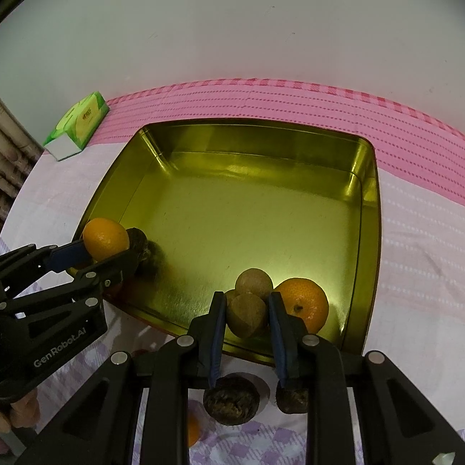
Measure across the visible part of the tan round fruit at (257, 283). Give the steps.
True span ≈ 2.1 cm
Opposite edges: (237, 277), (273, 288)
Span in pixels = √((273 - 237)² + (288 - 277)²) = 38 px
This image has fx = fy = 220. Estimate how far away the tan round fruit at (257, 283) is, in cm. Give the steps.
Distance from the camera = focal length × true span / span in pixels = 220 × 2.1 / 38 = 12.2 cm
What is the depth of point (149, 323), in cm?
12.1
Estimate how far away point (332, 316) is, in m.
0.15
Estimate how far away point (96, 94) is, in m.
0.30
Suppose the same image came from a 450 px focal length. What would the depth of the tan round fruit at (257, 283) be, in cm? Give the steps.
Distance from the camera = focal length × true span / span in pixels = 450 × 2.1 / 38 = 24.9 cm
